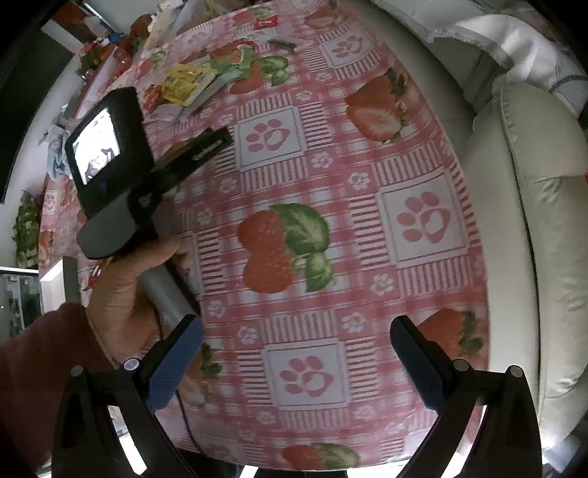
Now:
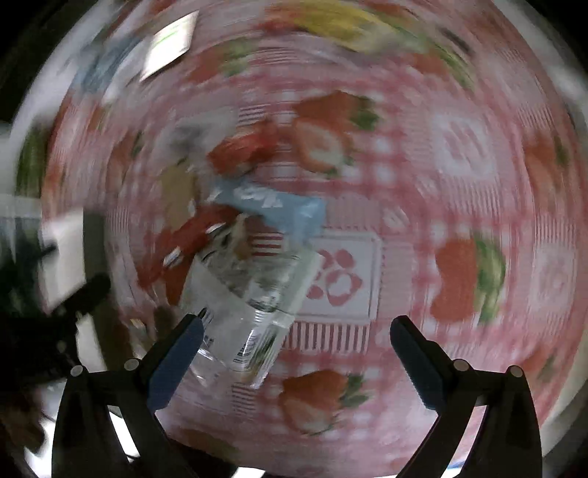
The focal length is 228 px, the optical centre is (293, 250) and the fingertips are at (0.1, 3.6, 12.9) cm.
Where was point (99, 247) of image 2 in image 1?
[75, 280]
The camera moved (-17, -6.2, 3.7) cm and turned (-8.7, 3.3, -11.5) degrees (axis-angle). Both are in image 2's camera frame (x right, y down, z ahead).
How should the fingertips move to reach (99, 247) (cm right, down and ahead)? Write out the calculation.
In image 1: (75, 280)
Lens distortion: too large to triangulate
Depth ≈ 19.7 cm
Right of the camera ≈ -23.1 cm
Down from the camera ≈ -0.3 cm
Offset = (right, down, depth) - fingertips = (-23.1, -0.3, 19.7) - (0.1, 3.6, 12.9) = (-23.2, -3.9, 6.8) cm
Between the fingers? no
